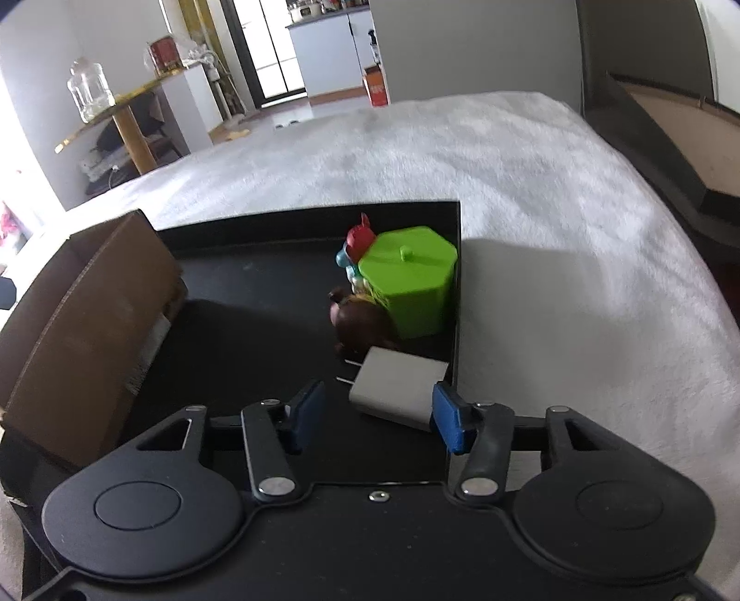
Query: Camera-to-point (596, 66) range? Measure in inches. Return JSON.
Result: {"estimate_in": 17.6}
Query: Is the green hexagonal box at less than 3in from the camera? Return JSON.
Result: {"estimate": false}
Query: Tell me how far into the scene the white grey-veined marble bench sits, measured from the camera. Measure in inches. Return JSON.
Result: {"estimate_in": null}
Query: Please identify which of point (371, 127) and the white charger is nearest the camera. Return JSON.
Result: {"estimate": "white charger"}
